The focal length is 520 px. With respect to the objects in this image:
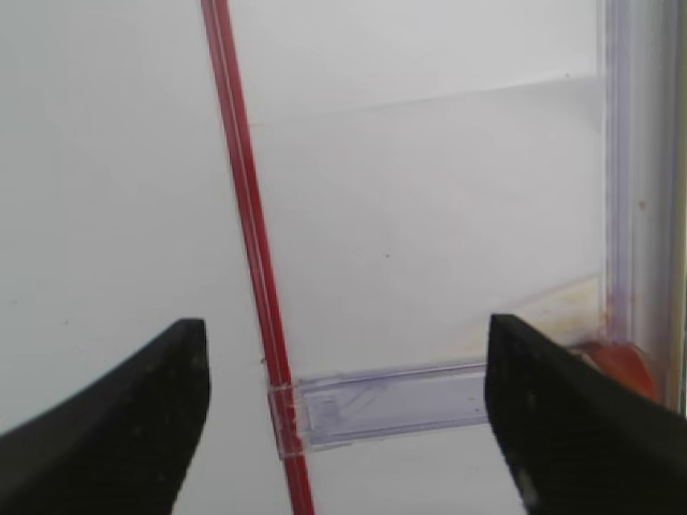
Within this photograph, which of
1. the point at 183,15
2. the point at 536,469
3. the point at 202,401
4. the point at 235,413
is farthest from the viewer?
the point at 235,413

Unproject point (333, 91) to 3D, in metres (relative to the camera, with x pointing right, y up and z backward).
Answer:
(-0.005, 0.060, -0.226)

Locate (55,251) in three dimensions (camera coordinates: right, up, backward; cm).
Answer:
(-13.4, -0.9, -24.5)

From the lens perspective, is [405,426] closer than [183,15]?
No

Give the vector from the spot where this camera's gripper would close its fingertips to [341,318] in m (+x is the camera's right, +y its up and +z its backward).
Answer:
(-0.003, -0.014, -0.133)

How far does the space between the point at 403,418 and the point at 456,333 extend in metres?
0.054

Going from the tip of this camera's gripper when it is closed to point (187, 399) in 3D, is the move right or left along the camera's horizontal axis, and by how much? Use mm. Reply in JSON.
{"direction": "left", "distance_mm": 33}

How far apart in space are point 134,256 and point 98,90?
2.95 inches

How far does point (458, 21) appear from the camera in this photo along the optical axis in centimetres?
21.8

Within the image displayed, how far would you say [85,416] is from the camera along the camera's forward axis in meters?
0.077

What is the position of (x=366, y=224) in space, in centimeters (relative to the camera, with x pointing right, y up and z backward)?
(1.0, 0.3, -24.2)

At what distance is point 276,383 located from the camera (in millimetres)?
263

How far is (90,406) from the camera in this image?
8.0 cm

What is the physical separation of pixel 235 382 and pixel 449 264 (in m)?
0.121

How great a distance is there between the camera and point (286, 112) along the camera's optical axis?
228 millimetres

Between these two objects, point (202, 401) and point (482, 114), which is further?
point (482, 114)

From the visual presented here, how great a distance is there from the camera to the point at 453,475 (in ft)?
0.914

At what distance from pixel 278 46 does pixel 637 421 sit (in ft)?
0.633

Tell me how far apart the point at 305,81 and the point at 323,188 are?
47 mm

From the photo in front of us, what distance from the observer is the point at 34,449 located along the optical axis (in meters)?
0.068

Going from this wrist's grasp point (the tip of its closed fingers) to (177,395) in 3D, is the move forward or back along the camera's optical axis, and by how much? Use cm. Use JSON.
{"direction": "back", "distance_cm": 2.0}

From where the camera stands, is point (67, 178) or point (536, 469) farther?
point (67, 178)

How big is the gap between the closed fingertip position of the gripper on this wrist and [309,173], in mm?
128

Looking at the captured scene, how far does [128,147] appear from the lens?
232 millimetres

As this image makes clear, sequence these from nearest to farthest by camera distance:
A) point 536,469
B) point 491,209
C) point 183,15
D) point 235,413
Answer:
point 536,469 < point 183,15 < point 491,209 < point 235,413

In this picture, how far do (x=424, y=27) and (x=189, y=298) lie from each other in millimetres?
161

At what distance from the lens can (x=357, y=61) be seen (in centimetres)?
22.3
